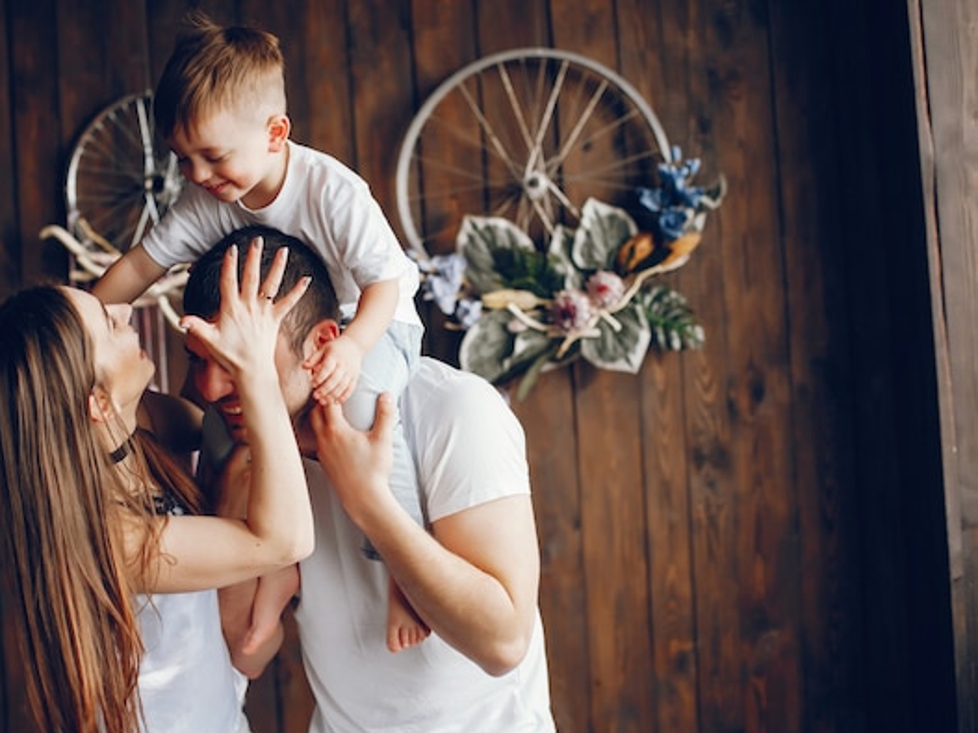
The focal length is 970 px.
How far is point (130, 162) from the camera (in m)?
2.40
